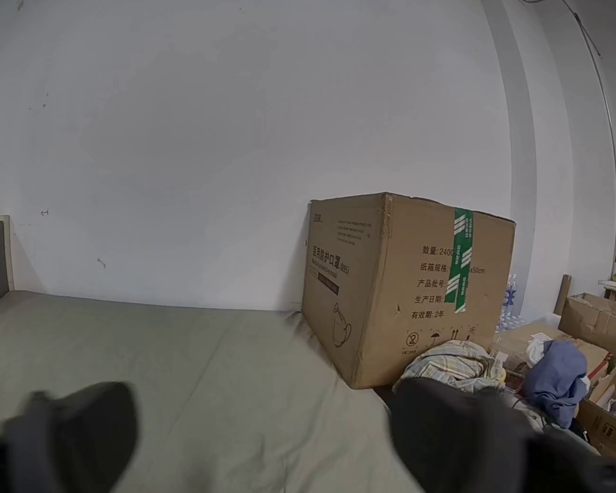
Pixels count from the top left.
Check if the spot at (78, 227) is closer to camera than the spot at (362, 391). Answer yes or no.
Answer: No
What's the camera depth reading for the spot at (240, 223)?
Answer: 1103 mm
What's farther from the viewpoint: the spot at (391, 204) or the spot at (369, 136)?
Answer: The spot at (369, 136)
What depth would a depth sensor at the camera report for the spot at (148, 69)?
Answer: 897 mm
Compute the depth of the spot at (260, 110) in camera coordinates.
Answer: 1063 mm
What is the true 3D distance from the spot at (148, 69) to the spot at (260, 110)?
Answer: 557 mm
